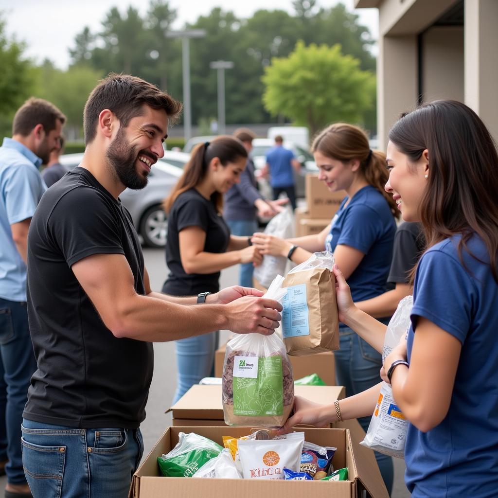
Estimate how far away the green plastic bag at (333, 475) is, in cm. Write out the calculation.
Endpoints: (320, 479), (348, 478)
Actual size ≈ 8.8 cm
Apparent size = √((348 - 320)² + (479 - 478)²) = 28 px
Focal length ≈ 640 px
Distance = focal length · actual size / apparent size = 640 · 8.8 / 28 = 201.1 cm
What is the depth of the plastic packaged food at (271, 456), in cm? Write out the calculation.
Endpoints: (238, 455), (303, 446)
Actual size ≈ 20.2 cm
Apparent size = √((303 - 238)² + (455 - 446)²) = 66 px
Distance = focal length · actual size / apparent size = 640 · 20.2 / 66 = 195.9 cm
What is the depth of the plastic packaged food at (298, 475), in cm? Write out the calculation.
Endpoints: (283, 475), (313, 476)
Actual size ≈ 8.9 cm
Apparent size = √((313 - 283)² + (476 - 475)²) = 30 px
Distance = focal length · actual size / apparent size = 640 · 8.9 / 30 = 189.9 cm
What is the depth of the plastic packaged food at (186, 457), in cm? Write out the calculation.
Endpoints: (159, 456), (216, 456)
Actual size ≈ 19.0 cm
Apparent size = 216 - 159 = 57 px
Distance = focal length · actual size / apparent size = 640 · 19.0 / 57 = 213.3 cm
